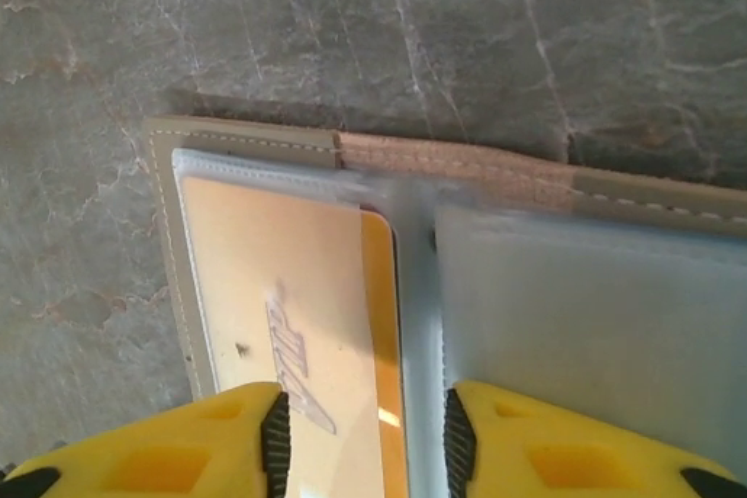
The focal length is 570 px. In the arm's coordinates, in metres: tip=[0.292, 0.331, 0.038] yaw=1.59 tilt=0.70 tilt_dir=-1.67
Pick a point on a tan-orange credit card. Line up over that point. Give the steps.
Tan-orange credit card: at (296, 285)
Spot straight below the gripper: (396, 381)
Error right in the image: about -0.024 m
Error up in the image: about 0.010 m
Image right, in the arm's axes = (cos(yaw), sin(yaw)) = (cos(1.59), sin(1.59)) = (-0.019, 1.000)
Image up, in the arm's axes = (-sin(yaw), cos(yaw)) = (-1.000, -0.019)
Move = error right * image right + error up * image up = -0.024 * (-0.019, 1.000) + 0.010 * (-1.000, -0.019) = (-0.010, -0.024) m
Target = tip + move = (0.292, 0.331) + (-0.010, -0.024) = (0.282, 0.307) m
Length of the move = sqrt((-0.010)^2 + (-0.024)^2) = 0.026 m
Lined up before moving (within 0.02 m)? 0.026 >= 0.02, so no
